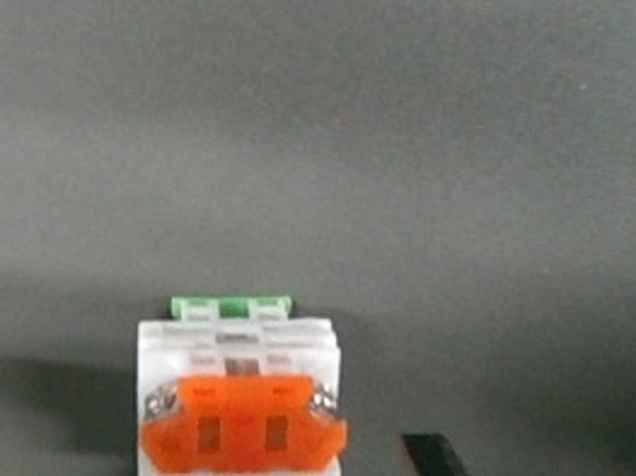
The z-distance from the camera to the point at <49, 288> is eighteen centimetres.
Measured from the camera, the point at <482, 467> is twenty-two centimetres away.
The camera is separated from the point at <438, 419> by twenty-one centimetres.
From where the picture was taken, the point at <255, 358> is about seventeen centimetres away.
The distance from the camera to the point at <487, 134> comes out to eighteen centimetres.
